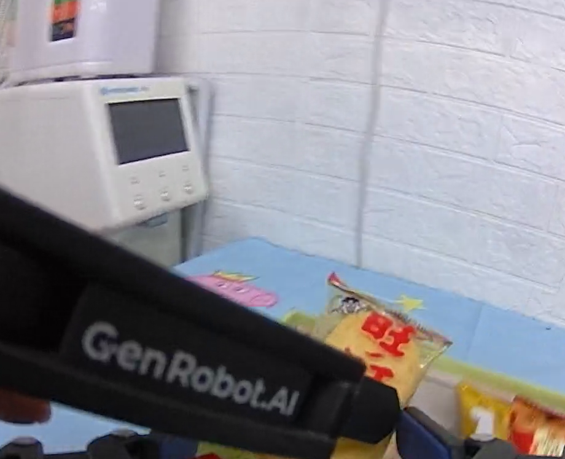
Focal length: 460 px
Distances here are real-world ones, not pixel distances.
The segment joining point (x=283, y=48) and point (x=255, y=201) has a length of 27 cm.
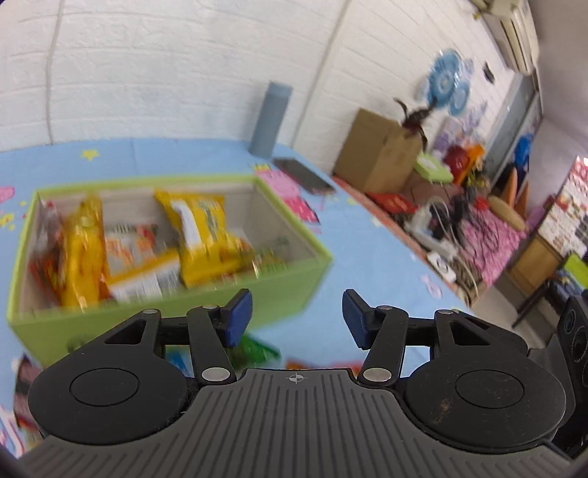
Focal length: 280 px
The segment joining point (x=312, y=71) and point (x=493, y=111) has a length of 166 cm.
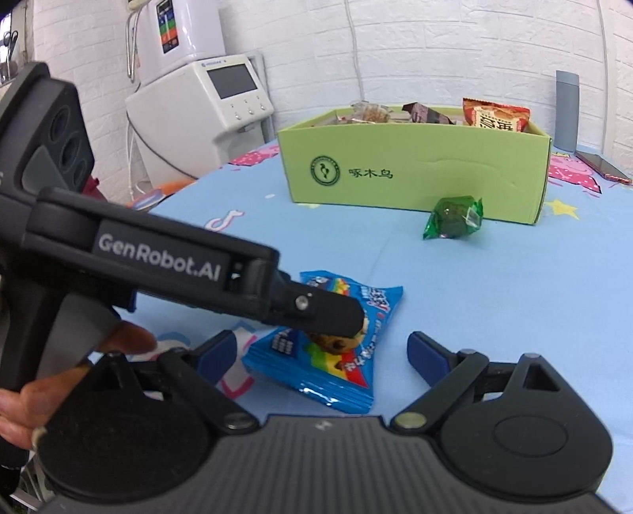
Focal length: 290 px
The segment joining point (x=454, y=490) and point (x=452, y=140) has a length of 26 cm.
